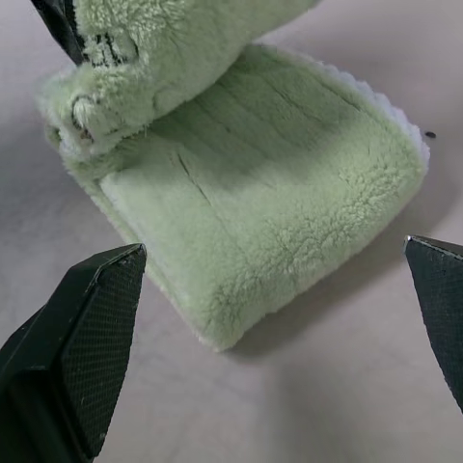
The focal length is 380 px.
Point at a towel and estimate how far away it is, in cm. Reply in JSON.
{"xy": [264, 193], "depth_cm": 14.4}
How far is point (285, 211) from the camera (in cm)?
13.9
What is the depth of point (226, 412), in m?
0.134
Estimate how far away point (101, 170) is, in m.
0.156
